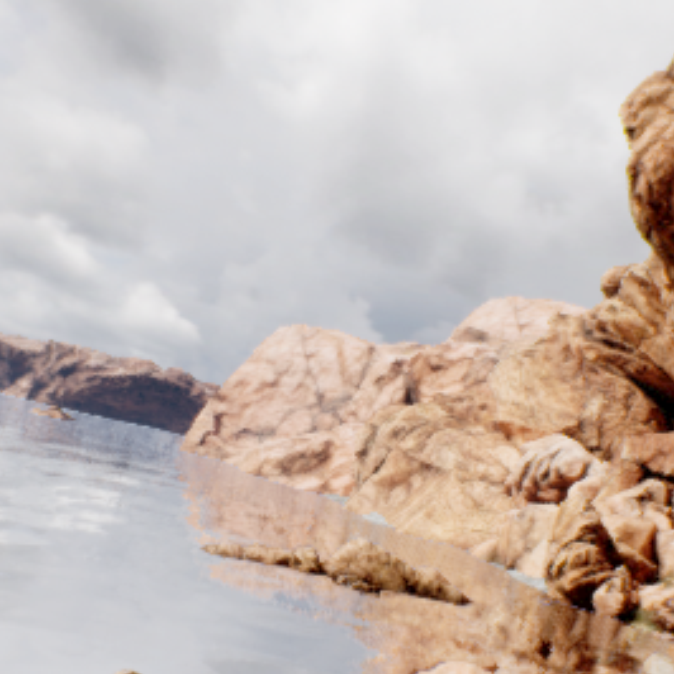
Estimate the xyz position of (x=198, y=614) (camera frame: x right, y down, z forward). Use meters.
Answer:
(-5.98, 12.07, 33.31)

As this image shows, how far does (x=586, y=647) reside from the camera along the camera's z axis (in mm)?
46158

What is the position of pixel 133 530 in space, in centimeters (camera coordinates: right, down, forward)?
(-1299, 1253, 4946)

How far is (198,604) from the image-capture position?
35.0m

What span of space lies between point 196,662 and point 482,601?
31119mm

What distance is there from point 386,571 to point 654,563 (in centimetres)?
2818

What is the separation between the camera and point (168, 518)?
57.9 meters

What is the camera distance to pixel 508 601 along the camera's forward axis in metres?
56.1

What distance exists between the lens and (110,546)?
43.1m

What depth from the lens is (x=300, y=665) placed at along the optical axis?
29502 mm

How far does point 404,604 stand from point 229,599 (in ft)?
42.7

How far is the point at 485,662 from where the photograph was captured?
36.8m

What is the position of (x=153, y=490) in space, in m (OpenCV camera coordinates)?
(-17.01, 14.49, 72.31)

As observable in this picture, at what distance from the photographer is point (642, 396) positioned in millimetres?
81486

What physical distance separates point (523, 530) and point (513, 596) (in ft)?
54.3

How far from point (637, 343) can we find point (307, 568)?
4706cm

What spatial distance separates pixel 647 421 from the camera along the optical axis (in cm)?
8116
